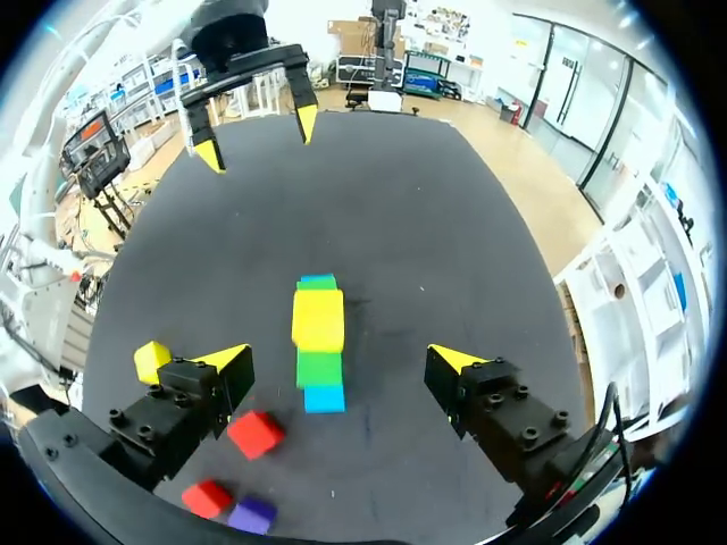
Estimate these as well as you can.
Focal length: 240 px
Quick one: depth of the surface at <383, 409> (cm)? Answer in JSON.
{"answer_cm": 18}

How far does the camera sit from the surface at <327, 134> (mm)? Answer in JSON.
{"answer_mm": 437}

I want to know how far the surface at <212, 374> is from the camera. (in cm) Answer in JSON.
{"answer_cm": 7}

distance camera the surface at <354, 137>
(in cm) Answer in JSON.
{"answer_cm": 43}

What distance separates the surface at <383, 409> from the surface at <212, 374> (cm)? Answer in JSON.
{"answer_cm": 16}

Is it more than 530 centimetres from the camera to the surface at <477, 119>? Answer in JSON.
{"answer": false}

